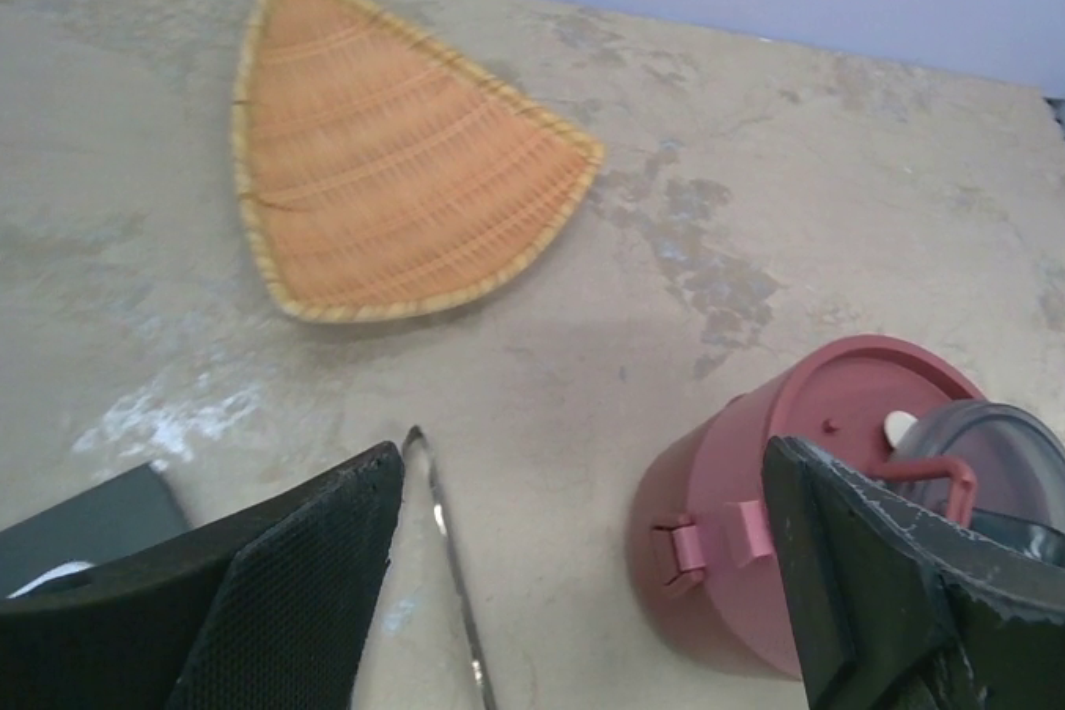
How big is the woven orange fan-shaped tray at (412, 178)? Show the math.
Physical size: about 18.3 cm
Opposite edges: (235, 99), (519, 270)
Size in the image = sqrt((519 - 235)^2 + (270 - 99)^2) = 332 px
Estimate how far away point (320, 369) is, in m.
0.38
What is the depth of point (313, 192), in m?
0.39
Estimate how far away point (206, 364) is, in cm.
35.6
